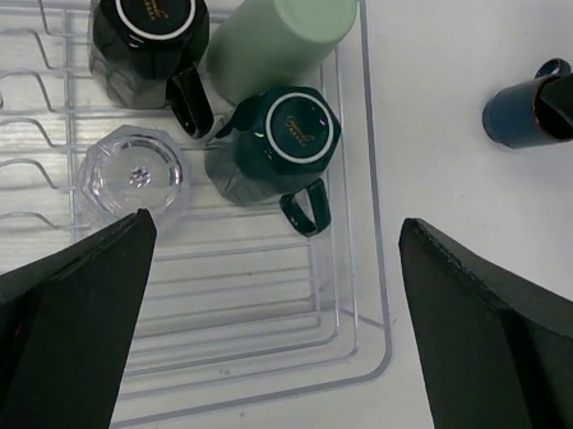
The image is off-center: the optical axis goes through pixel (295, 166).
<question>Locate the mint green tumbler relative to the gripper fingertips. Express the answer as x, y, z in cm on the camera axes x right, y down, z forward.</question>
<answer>[-0.2, -10.6, 16.8]</answer>
